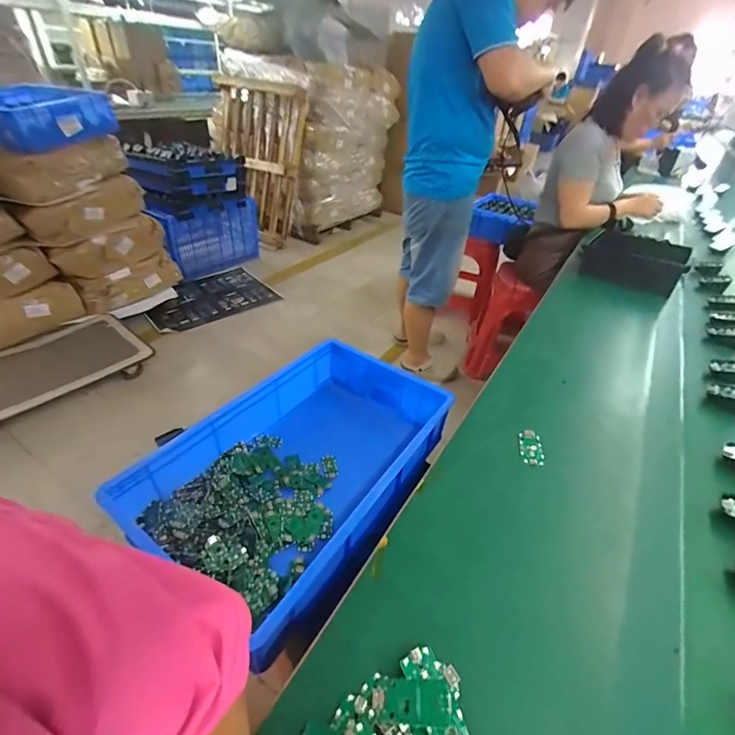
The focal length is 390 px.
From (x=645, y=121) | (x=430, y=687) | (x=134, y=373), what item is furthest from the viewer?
(x=134, y=373)

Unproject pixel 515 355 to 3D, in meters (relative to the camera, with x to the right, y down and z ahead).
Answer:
(0.281, -0.023, 0.738)

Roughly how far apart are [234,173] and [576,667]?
2532mm

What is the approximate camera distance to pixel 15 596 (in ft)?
0.55

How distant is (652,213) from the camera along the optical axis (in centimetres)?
140.6

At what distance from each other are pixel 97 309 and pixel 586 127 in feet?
7.67

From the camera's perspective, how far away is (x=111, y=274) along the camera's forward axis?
192.7 cm

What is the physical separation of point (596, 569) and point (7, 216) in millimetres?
2264

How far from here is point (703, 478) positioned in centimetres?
55.4

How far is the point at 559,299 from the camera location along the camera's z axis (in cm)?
95.5

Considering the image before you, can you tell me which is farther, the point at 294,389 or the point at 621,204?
the point at 621,204

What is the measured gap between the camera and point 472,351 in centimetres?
183.7

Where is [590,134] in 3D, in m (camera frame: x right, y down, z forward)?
(0.792, -0.826, 1.376)

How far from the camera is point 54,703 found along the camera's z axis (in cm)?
18.0

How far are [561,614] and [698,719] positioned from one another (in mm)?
128

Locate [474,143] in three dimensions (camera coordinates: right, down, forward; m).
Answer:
(0.371, -0.778, 1.348)

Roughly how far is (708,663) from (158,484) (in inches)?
32.71

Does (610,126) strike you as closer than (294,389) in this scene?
No

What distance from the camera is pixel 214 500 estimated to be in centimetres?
78.7

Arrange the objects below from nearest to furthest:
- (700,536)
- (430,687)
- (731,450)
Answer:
(430,687) < (700,536) < (731,450)

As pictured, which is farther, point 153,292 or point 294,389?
point 153,292

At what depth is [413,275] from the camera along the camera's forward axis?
5.272 ft

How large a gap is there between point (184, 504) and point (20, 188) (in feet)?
5.54
